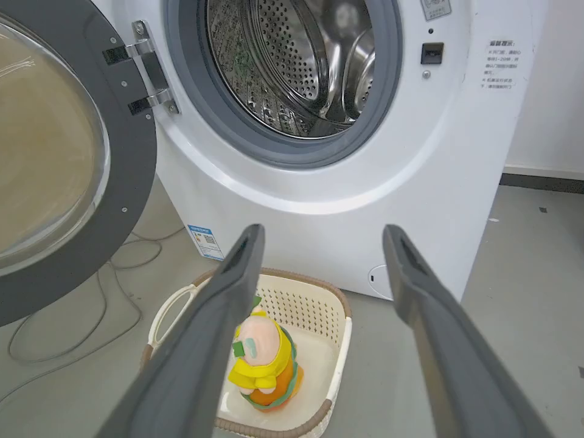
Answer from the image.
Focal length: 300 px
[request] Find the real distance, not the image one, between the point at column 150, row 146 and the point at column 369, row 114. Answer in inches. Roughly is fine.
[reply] 14 in
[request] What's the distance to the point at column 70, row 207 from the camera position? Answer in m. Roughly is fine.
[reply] 0.45 m
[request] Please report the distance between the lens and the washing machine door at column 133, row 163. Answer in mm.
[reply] 485 mm
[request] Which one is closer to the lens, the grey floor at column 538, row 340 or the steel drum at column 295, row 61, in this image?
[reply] The grey floor
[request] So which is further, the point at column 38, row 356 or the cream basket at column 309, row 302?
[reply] The point at column 38, row 356
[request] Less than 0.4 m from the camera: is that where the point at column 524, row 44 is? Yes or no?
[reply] Yes
